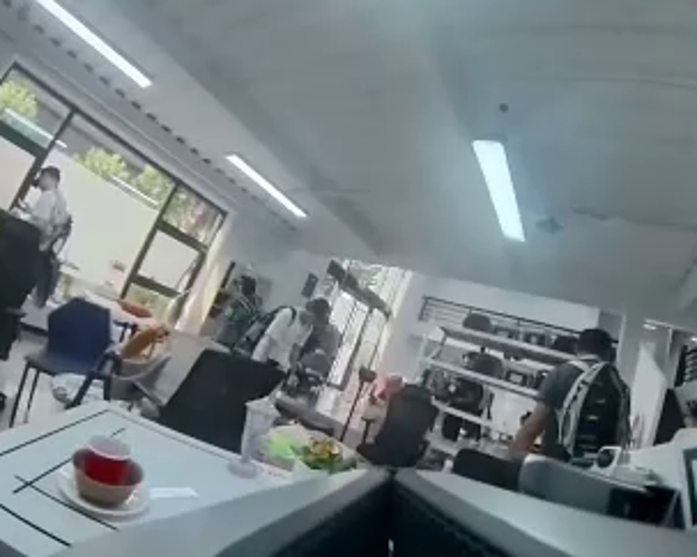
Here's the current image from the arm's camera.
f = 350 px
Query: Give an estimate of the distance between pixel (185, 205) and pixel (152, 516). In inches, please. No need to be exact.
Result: Approximately 194 inches
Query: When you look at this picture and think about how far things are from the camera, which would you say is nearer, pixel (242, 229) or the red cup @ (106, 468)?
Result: The red cup @ (106, 468)
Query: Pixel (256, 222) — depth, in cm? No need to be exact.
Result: Approximately 521 centimetres
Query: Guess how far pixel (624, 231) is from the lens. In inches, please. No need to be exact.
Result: Approximately 93 inches
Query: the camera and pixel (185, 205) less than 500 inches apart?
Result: Yep
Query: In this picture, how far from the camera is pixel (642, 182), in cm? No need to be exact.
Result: Approximately 189 centimetres
